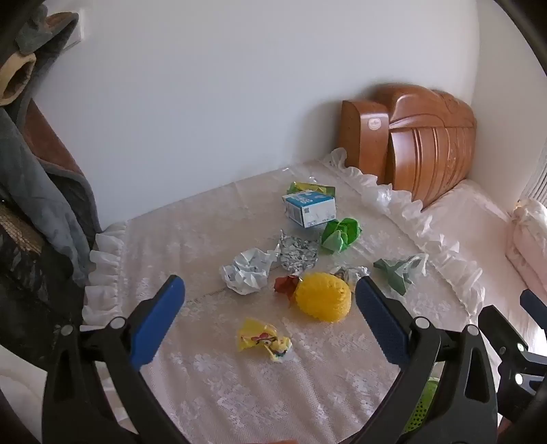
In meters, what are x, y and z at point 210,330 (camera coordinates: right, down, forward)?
(-0.087, 0.159, 0.274)

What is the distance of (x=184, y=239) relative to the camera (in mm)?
407

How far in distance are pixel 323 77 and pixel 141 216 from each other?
0.607m

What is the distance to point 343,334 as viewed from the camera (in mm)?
257

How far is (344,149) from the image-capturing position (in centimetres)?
55.6

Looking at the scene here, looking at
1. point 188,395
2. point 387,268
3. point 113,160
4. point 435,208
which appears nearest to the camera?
point 188,395

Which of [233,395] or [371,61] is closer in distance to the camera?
[233,395]

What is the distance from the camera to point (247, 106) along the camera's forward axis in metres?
0.439

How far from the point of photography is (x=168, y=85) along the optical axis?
1.112 ft

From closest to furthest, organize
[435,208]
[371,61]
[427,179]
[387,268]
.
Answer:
[387,268] < [371,61] < [427,179] < [435,208]

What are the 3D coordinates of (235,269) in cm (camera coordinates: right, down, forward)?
(-5.3, 7.2, 31.5)

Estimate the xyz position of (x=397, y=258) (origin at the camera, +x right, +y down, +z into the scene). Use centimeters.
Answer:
(23.8, 6.7, 33.5)

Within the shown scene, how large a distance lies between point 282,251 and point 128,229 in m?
0.384

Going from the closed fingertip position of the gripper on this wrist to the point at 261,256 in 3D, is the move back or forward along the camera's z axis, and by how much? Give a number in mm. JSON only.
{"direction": "forward", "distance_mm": 190}

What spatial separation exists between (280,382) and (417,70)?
1.051m

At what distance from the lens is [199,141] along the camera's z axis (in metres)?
0.448

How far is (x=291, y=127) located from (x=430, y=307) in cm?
51.9

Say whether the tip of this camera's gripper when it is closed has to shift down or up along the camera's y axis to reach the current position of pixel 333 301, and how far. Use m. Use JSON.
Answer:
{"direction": "down", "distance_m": 0.062}

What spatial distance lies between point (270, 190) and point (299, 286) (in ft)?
0.987

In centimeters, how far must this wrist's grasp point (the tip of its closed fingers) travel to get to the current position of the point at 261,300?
19.7

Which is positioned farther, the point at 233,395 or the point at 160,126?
the point at 160,126

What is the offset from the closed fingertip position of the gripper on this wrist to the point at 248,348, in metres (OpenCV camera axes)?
(-0.029, 0.140, 0.124)

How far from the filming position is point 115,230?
43.8 centimetres

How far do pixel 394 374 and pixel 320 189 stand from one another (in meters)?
0.389

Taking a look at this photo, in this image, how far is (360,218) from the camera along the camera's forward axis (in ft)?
1.368

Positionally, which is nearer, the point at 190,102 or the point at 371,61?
the point at 190,102

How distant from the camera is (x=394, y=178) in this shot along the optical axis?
58.4cm
